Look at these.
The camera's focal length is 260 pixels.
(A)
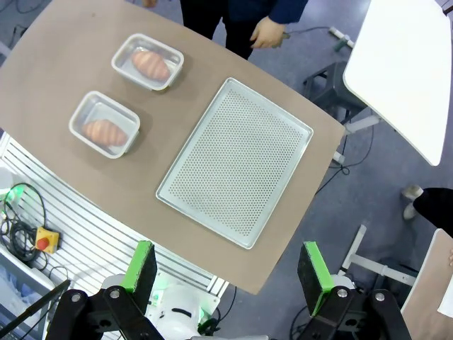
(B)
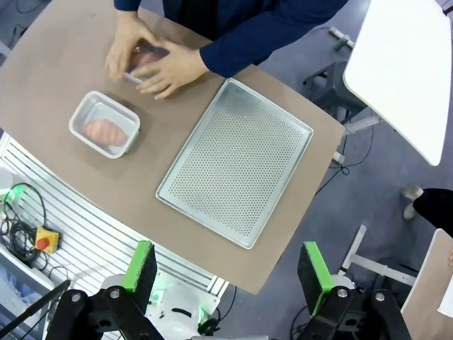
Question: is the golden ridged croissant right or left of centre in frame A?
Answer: left

